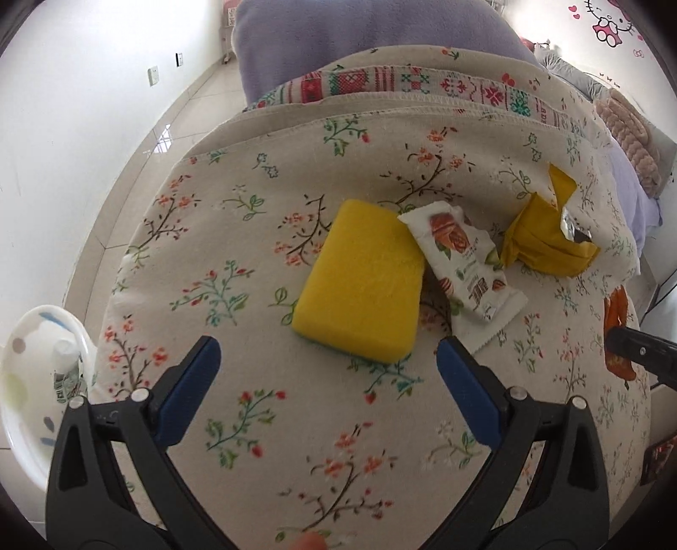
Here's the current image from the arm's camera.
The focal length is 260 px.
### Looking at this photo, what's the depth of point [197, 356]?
3.4 inches

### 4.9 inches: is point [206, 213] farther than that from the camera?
Yes

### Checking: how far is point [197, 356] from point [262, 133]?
6.0 inches

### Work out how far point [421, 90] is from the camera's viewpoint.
5.2 inches

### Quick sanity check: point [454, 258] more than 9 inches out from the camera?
No

